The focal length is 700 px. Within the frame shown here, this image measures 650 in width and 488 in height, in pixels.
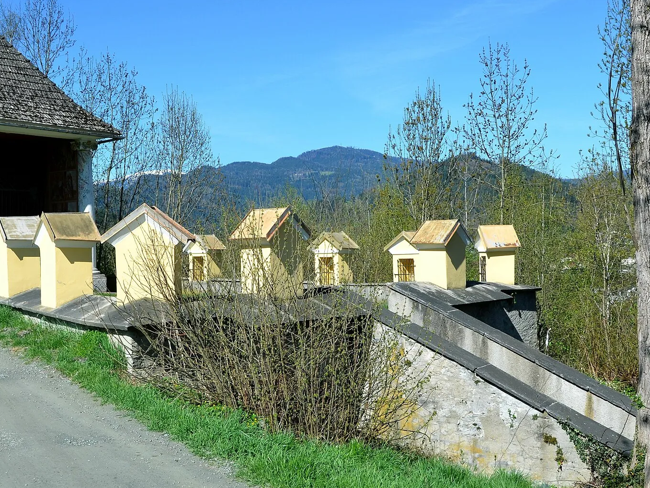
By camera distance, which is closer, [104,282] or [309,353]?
[309,353]

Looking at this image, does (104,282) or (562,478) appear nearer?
(562,478)

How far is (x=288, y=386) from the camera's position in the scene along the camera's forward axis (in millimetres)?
6876

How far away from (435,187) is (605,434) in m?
13.1

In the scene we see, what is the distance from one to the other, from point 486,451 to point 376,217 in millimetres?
12481

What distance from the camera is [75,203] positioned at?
19053 millimetres

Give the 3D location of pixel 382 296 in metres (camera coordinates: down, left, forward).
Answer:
(0.61, -0.66, 8.23)

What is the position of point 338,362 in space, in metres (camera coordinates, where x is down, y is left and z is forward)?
(1.16, -0.13, 6.87)

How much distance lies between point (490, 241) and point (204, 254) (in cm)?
787

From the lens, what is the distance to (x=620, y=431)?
30.7ft

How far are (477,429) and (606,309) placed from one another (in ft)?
25.5

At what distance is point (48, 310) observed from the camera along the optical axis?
31.4 ft

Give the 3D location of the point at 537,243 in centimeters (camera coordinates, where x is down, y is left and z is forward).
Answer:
(0, -591, 2005)

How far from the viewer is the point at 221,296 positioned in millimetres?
7338

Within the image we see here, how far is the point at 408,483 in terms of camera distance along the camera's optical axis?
531cm

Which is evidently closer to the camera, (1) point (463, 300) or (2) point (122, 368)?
(2) point (122, 368)

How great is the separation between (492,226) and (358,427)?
322 inches

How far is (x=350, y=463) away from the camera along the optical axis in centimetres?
575

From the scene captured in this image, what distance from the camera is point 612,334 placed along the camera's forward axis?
15.0 metres

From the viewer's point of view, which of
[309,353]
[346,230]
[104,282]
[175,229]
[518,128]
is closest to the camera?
[309,353]

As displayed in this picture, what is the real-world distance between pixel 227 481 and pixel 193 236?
334 cm

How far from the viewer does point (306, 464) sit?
5618mm

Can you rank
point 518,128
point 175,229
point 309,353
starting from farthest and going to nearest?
point 518,128 → point 175,229 → point 309,353
